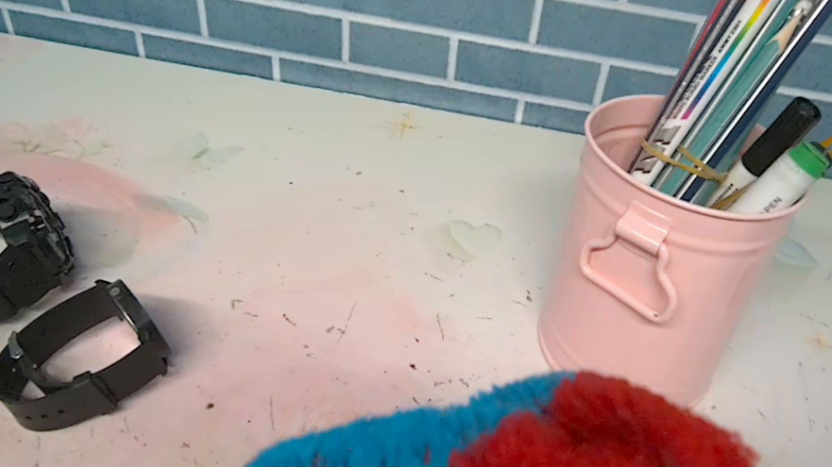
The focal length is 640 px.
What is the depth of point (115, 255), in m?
0.357
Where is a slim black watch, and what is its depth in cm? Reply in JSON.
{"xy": [81, 398], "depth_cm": 26.7}
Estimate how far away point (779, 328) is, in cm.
37.8
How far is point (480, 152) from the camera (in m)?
0.486
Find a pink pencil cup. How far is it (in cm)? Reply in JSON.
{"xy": [660, 264], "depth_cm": 25.6}
